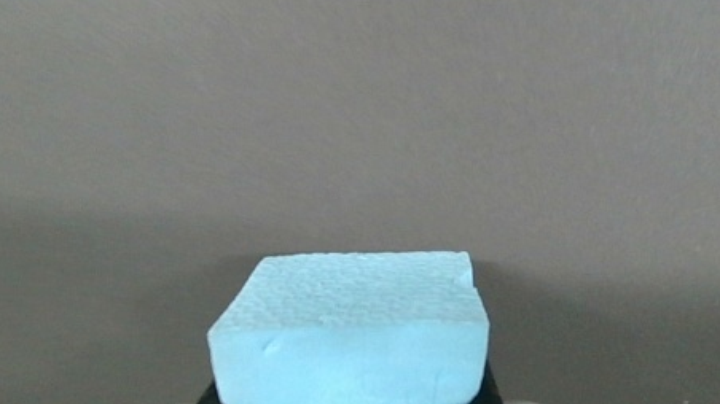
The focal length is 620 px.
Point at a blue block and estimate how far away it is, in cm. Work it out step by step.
Location: (351, 355)
Endpoints: (220, 397), (472, 397)
Size in the image = 472 - 220 = 252 px
Real size ~ 5.3 cm
Depth = focal length * real size / size in the image = 620 * 5.3 / 252 = 13.0 cm
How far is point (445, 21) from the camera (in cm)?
19.8
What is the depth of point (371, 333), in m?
0.129
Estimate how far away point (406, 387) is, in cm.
13.0
